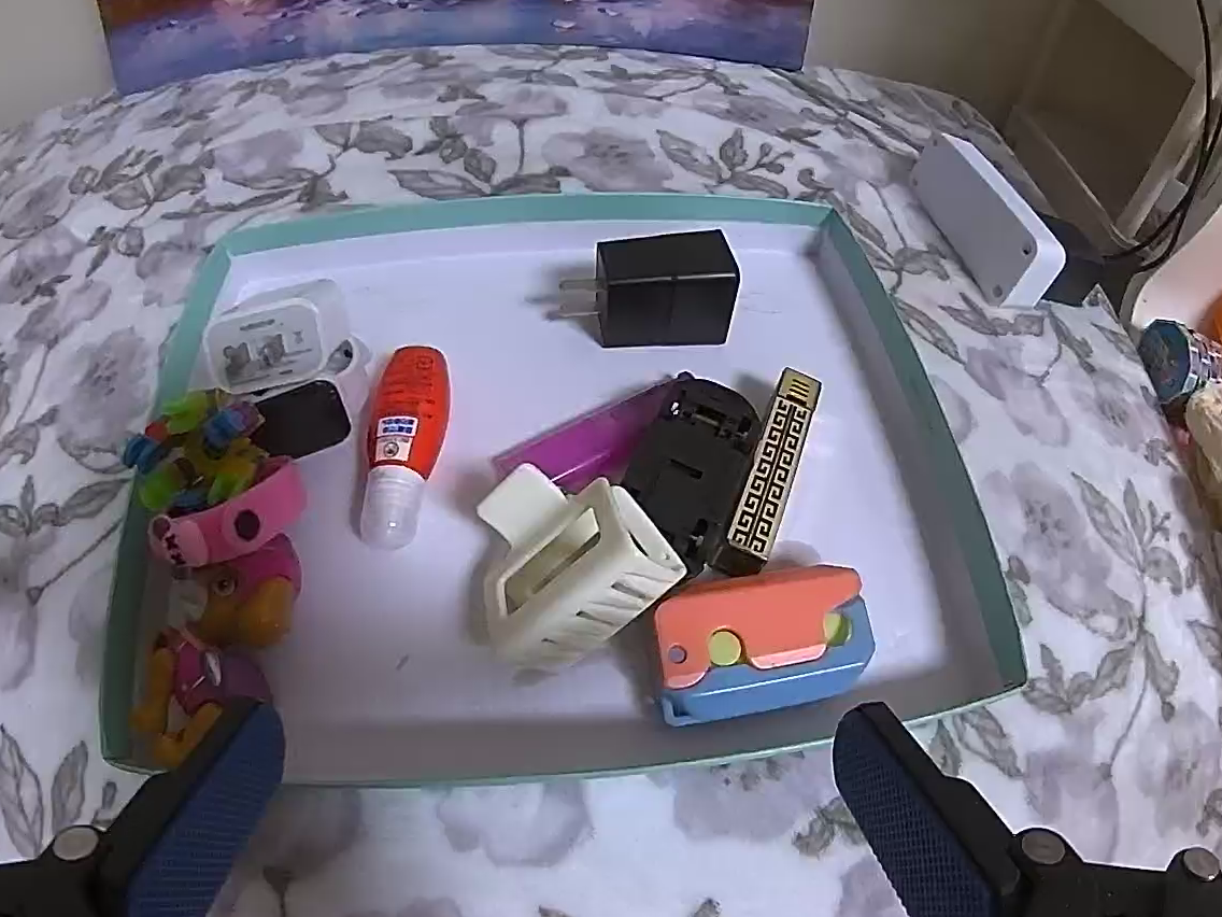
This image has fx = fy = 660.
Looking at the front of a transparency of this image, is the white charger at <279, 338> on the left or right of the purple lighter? left
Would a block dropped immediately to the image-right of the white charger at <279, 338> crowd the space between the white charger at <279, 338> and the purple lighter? yes
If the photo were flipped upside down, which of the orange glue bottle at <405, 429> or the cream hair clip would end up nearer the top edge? the cream hair clip
